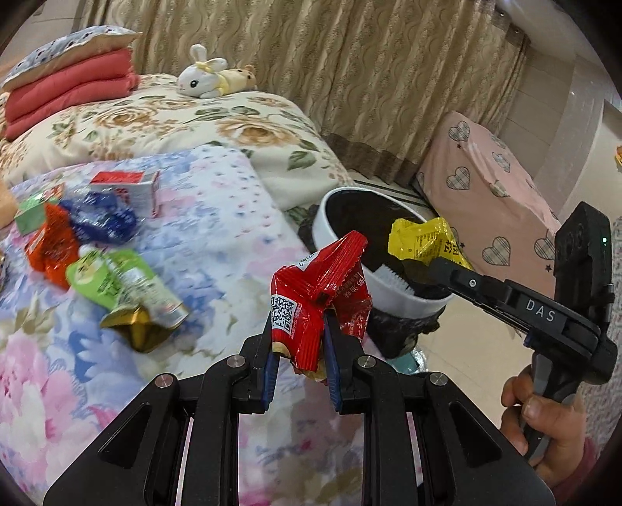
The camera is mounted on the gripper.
Question: Seen from the camera, which is farther off, the crumpled red snack wrapper @ x=314, y=288 or the white-rimmed black trash bin @ x=338, y=198?
Answer: white-rimmed black trash bin

Question: What is the distance between the camera and the spot at x=355, y=125 in cm? Roughly is fine.
Answer: 147

Question: Between the spot at x=469, y=118 and the spot at x=284, y=443, which is at greater depth?
Answer: spot at x=469, y=118

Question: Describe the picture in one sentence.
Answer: A black gripper holds a crumpled red wrapper over a floral bed, while a hand holds another gripper with a yellow wrapper near a trash bin.

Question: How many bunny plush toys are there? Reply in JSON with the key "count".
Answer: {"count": 1}

Question: Can you tell how far the spot at x=308, y=80 is from the camera in cm? Roughly is fine.
Answer: 121

